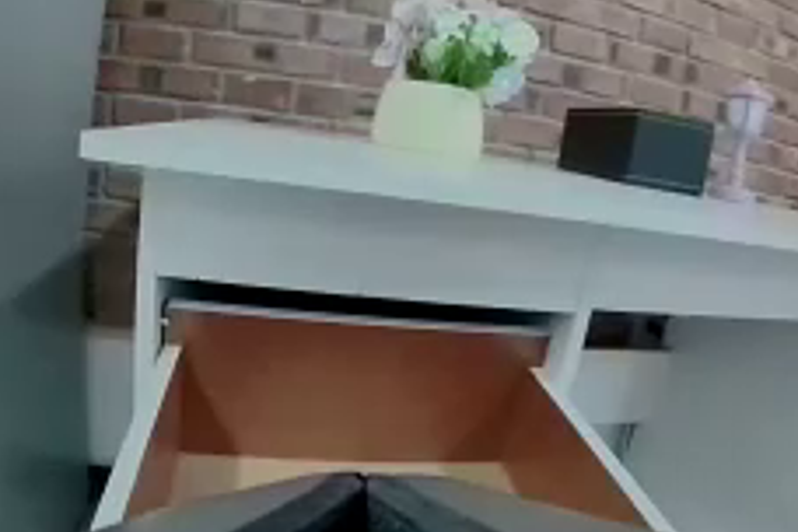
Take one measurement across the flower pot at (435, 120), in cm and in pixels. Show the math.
Real size ≈ 12.1 cm
Edges: (375, 108), (481, 130)
Size in the image = sqrt((481 - 375)^2 + (130 - 108)^2) = 108 px
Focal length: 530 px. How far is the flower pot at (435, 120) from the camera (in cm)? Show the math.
Distance from the camera = focal length * real size / size in the image = 530 * 12.1 / 108 = 59.4 cm
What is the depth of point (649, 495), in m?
0.932
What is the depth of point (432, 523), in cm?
8.8
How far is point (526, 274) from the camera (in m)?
0.374
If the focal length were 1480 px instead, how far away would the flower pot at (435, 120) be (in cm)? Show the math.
Distance from the camera = focal length * real size / size in the image = 1480 * 12.1 / 108 = 165.8 cm
